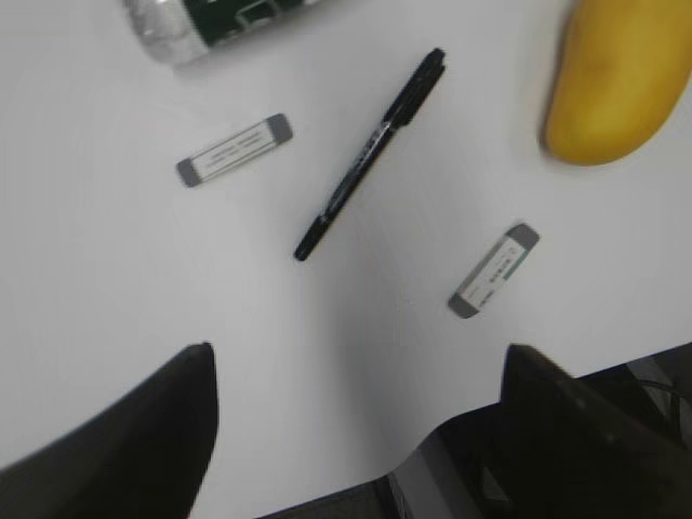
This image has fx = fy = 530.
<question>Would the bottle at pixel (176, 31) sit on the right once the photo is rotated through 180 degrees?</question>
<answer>yes</answer>
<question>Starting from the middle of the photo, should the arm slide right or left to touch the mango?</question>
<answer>right</answer>
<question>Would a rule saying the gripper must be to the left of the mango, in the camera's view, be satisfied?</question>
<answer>yes</answer>
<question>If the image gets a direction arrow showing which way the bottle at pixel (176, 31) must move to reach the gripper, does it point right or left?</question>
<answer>right</answer>
